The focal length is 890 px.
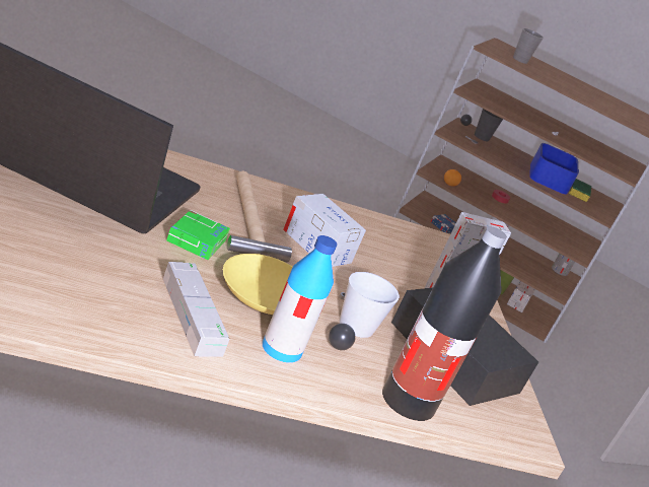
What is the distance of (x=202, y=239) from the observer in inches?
58.25

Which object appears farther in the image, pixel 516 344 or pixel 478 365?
pixel 516 344

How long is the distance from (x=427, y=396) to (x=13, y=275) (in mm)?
616

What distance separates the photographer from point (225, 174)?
1.779 metres

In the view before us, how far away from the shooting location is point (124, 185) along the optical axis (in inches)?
56.73

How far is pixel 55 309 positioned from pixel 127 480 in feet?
2.748

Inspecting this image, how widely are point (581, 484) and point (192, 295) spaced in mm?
1642

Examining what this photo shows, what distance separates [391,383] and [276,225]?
1.539 ft

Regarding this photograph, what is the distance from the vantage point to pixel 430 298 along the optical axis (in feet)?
4.123

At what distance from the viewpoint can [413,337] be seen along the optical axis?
1.282m

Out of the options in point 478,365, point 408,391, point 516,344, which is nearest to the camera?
point 408,391

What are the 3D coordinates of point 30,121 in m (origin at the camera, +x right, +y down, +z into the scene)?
(-0.470, -0.196, 1.438)

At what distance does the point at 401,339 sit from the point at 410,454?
0.974 metres

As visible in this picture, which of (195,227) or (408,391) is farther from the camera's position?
(195,227)

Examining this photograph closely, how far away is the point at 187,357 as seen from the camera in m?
1.252

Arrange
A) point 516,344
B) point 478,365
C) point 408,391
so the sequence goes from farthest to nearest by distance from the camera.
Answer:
point 516,344 > point 478,365 > point 408,391

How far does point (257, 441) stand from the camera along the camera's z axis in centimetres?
220.4

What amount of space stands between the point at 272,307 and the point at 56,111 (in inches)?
18.11

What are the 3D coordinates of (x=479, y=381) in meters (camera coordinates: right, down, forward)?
(0.241, 0.216, 1.377)

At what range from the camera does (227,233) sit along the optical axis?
154.6cm

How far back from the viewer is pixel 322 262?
1.256 meters

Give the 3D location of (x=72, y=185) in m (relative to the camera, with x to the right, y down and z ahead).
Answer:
(-0.415, -0.096, 1.477)
